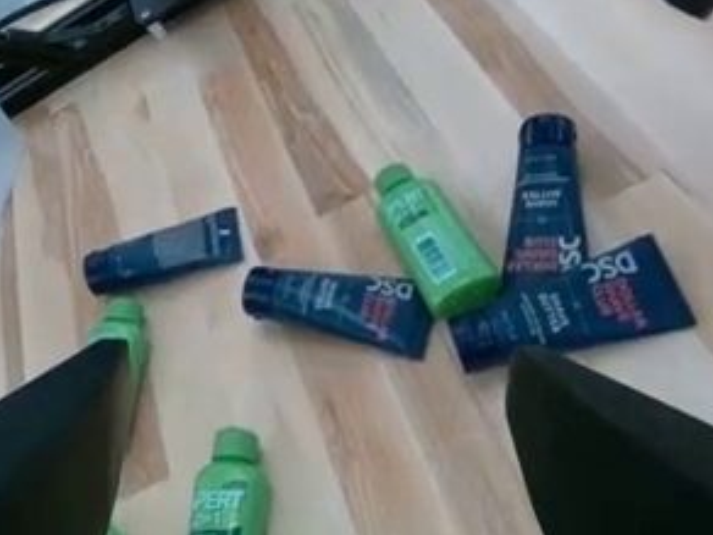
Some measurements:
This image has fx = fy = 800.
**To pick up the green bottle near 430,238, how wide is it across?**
~3.6 cm.

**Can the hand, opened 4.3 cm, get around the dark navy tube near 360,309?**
Yes.

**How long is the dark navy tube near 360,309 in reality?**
~10.4 cm.

